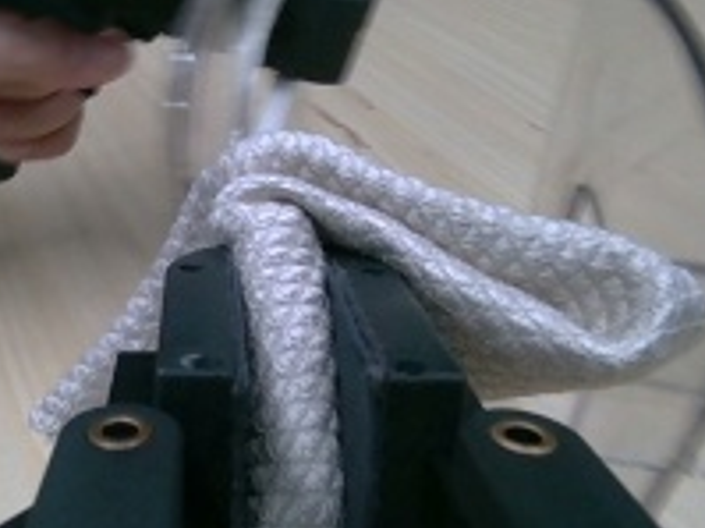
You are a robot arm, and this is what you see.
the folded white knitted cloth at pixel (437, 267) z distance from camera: 4.0 inches
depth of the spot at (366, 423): 3.0 inches
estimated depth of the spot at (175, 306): 3.4 inches
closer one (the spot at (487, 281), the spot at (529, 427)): the spot at (529, 427)
